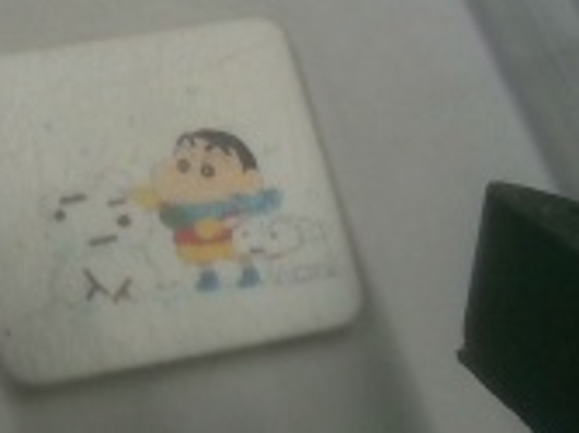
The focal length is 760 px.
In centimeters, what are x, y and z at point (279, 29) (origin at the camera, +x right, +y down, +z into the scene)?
(-0.2, -3.6, 14.4)

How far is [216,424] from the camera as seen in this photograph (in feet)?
0.404

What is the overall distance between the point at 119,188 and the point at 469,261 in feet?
0.202

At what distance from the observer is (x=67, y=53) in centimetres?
13.4

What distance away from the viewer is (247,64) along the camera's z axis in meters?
0.140

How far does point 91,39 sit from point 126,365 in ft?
0.200

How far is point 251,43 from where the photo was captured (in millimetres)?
141

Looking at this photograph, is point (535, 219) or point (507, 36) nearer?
point (535, 219)

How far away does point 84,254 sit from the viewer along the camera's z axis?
0.410 ft

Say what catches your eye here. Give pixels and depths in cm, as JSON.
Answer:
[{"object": "small white square tile", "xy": [157, 199], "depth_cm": 13.1}]

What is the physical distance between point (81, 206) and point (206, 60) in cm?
3.6

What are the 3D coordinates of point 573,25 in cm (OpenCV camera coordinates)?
(5.4, -3.7, 15.7)

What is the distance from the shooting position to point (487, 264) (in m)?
0.097

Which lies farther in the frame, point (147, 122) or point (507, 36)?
point (507, 36)

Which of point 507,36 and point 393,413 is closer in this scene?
point 393,413

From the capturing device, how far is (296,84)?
0.463 feet

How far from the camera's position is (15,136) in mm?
128

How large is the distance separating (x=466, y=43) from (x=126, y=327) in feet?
0.276
